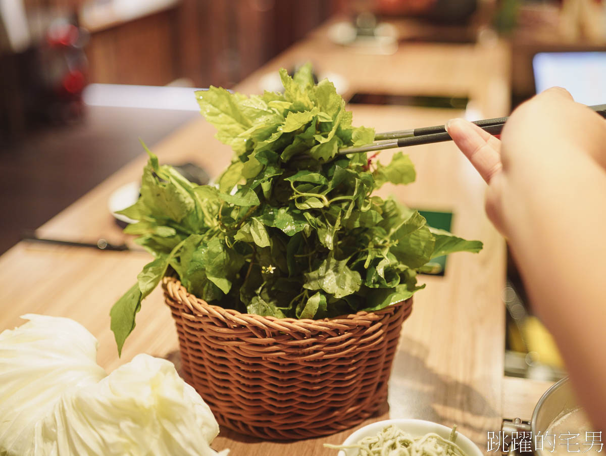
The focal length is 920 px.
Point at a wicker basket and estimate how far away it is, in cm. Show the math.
Pixel: (286, 366)
Edges: (181, 352), (388, 377)
Span in pixels = sqrt((388 - 181)^2 + (377 - 352)^2) = 209 px
True span: about 16.2 cm
Distance from the camera = focal length * true span / span in pixels = 920 * 16.2 / 209 = 71.3 cm
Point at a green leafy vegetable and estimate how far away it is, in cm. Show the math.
Pixel: (284, 214)
Edges: (126, 214), (477, 241)
Span in pixels = sqrt((477 - 126)^2 + (241 - 214)^2) = 352 px
True span: about 27.7 cm
Distance from the camera = focal length * true span / span in pixels = 920 * 27.7 / 352 = 72.4 cm
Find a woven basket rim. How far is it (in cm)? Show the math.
Pixel: (269, 317)
Edges: (163, 288), (411, 304)
Span in pixels = sqrt((411 - 163)^2 + (304 - 288)^2) = 249 px
True span: about 18.5 cm
Distance from the camera = focal length * true span / span in pixels = 920 * 18.5 / 249 = 68.4 cm
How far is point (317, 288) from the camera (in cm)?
70.0
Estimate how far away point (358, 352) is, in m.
0.710
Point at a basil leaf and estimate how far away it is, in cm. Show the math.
Pixel: (124, 315)
Edges: (118, 355), (135, 283)
Span in pixels = sqrt((135 - 118)^2 + (355 - 283)^2) = 74 px
True span: about 5.8 cm
Distance from the camera = focal length * true span / span in pixels = 920 * 5.8 / 74 = 72.1 cm
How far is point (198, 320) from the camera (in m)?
0.699
